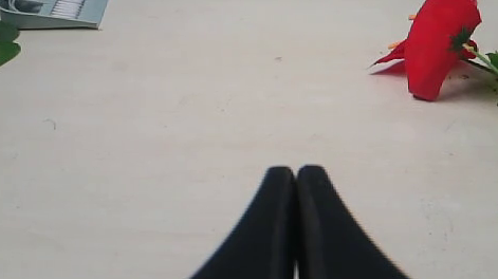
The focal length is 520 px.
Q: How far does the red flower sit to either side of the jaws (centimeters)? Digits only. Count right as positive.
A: 12.8
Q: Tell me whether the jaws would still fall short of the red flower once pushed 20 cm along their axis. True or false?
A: true
